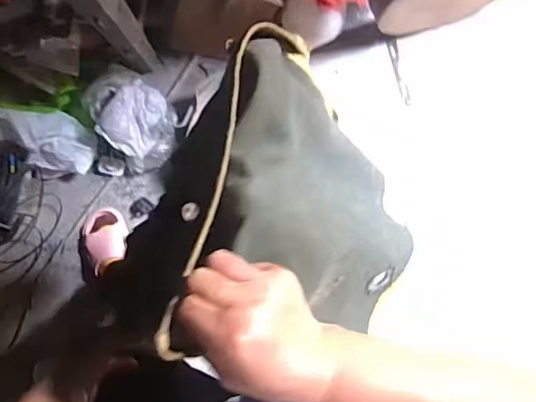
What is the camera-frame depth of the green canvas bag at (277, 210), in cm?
44.5
